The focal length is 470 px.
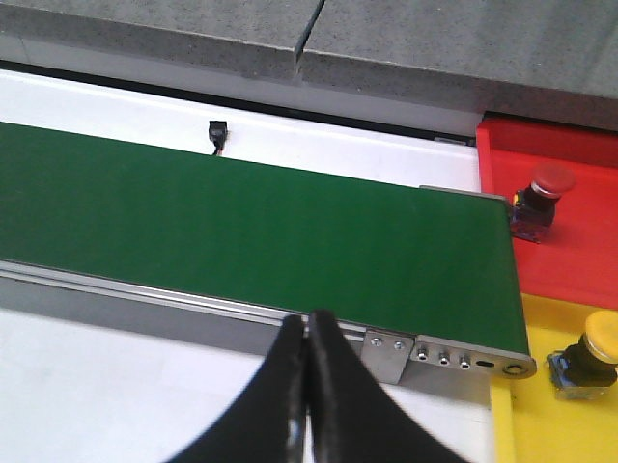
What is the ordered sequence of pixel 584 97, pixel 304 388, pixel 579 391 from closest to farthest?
pixel 304 388 → pixel 579 391 → pixel 584 97

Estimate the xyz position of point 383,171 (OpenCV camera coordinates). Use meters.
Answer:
(0.089, -0.056, 0.542)

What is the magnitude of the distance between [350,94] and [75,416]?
0.425 metres

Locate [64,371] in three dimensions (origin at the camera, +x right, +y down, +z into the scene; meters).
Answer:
(-0.183, 0.115, 0.364)

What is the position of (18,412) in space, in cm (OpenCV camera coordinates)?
(-20.5, 13.7, 34.2)

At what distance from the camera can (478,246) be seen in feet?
1.244

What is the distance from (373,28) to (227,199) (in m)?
0.313

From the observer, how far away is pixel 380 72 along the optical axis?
529 mm

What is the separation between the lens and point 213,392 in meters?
0.359

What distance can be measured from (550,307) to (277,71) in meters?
0.372

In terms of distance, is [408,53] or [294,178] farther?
[408,53]

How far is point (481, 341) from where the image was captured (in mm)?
321

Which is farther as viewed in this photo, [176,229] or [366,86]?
[366,86]

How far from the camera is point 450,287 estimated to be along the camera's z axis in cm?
35.0

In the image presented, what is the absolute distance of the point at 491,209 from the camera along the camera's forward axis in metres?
0.407

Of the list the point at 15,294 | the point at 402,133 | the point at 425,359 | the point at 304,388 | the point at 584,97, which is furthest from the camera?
the point at 402,133

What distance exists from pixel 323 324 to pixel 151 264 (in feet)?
0.890

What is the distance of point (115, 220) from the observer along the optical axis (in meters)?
0.376

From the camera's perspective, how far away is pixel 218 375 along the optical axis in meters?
0.368

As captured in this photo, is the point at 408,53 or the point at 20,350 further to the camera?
the point at 408,53

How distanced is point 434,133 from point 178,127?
312mm

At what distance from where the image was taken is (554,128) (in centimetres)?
54.2

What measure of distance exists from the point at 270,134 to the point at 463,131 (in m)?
0.232
